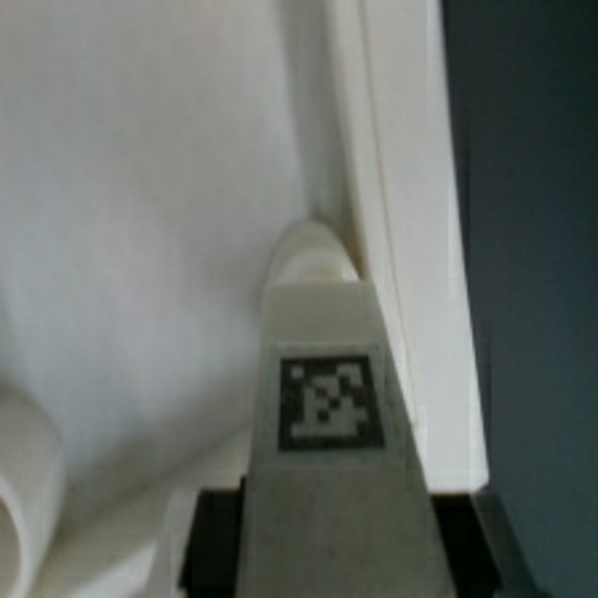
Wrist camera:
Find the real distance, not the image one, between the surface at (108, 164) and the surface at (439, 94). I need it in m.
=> About 0.108 m.
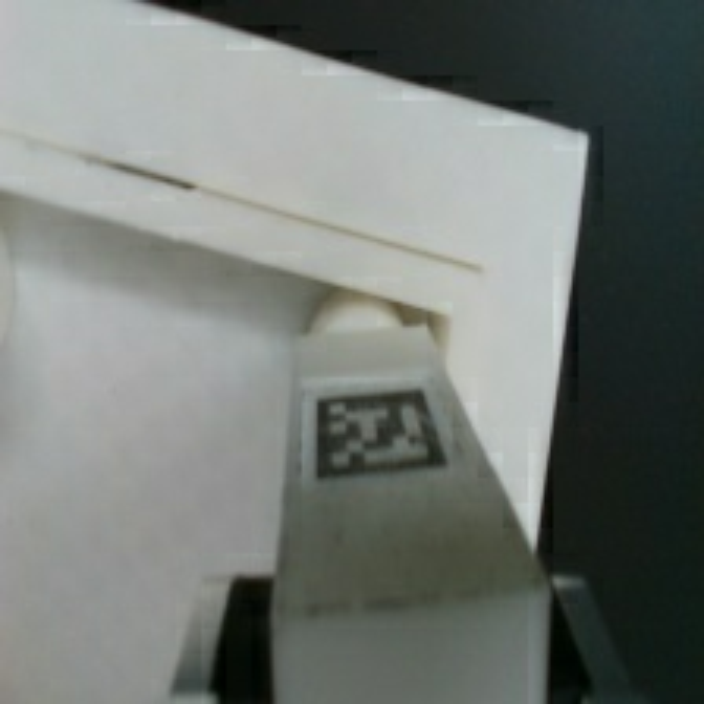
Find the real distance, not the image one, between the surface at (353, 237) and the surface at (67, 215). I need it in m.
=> About 0.085 m.
